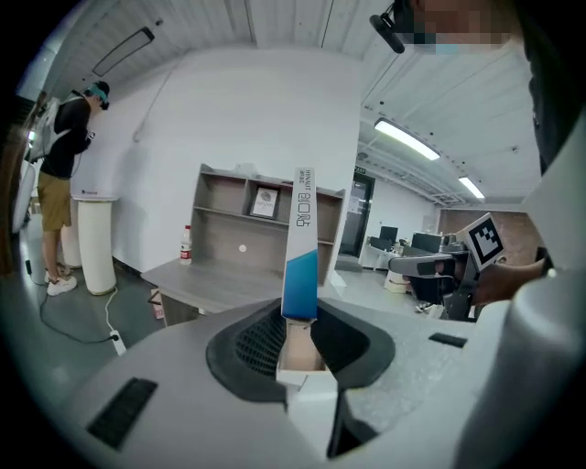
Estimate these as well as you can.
Input: Is the spot at <175, 190> farther from the camera than the bottle, or is it the other way around?
Output: the spot at <175, 190>
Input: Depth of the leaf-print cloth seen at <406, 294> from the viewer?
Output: no leaf-print cloth in this image
Input: Find any box. Give the pixel, then the depth in m.
Output: <302, 245>, 0.102 meters
Input: What distance is the spot at <380, 198> from the camera at?
Output: 3.413 meters
Input: Range to the spot at <390, 128>?
Output: 1.242 meters
